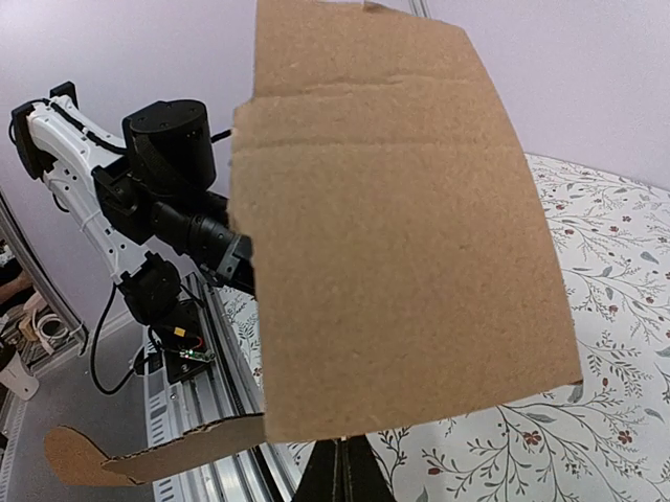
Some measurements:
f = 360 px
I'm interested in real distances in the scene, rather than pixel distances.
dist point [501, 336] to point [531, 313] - 0.3 inches
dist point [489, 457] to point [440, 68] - 12.0 inches
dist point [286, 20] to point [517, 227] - 2.8 inches
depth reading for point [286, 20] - 3.0 inches
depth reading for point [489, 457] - 10.0 inches
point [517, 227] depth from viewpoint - 2.4 inches
